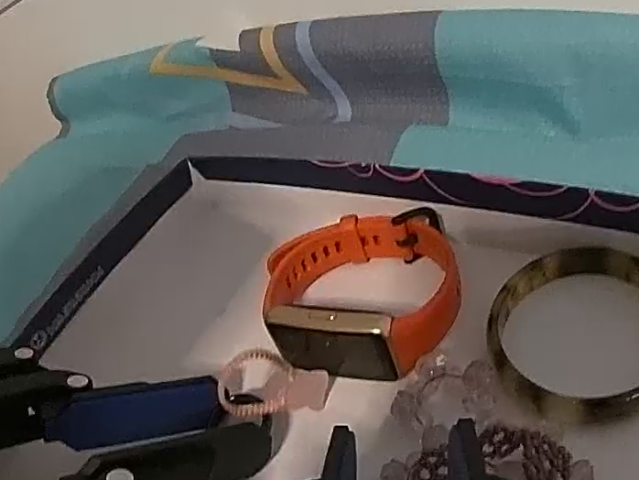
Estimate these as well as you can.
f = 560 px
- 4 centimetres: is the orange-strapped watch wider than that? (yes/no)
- yes
